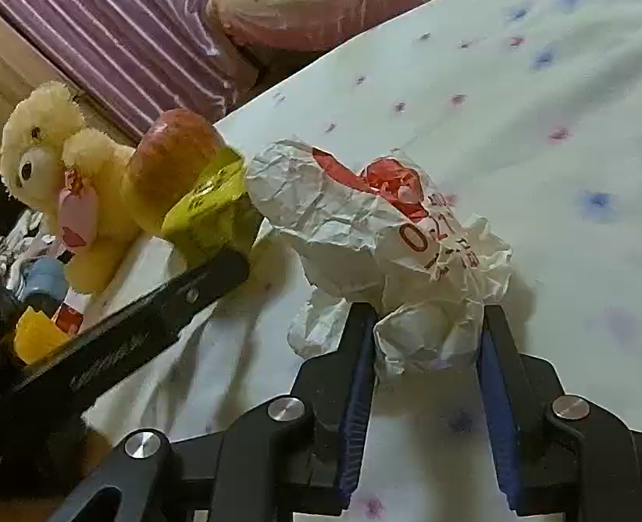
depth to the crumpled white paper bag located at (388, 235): 10.4 cm.
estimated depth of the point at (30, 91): 139.1 cm.
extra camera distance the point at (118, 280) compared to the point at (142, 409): 20.1 cm.
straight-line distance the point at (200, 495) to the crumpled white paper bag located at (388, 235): 6.6 cm.
